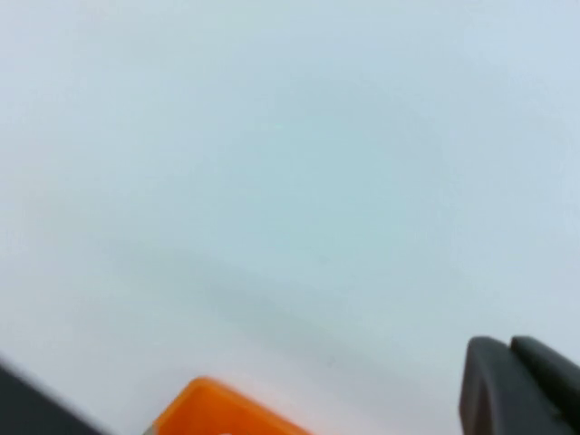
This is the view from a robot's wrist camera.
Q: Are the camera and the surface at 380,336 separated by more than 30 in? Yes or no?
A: no
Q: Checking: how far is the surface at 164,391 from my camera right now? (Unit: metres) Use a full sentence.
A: The depth of the surface at 164,391 is 0.462 m.
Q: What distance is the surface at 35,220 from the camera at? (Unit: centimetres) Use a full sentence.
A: From the viewpoint of this photo, the surface at 35,220 is 45.7 cm away.
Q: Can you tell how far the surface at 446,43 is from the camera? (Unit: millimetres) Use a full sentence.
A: In camera coordinates, the surface at 446,43 has a depth of 328 mm.
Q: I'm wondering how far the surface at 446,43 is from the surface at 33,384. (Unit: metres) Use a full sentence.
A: distance from the surface at 33,384 to the surface at 446,43 is roughly 0.418 m
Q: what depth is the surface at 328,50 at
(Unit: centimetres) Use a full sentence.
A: Relative to the camera, the surface at 328,50 sits at a depth of 35.0 cm.
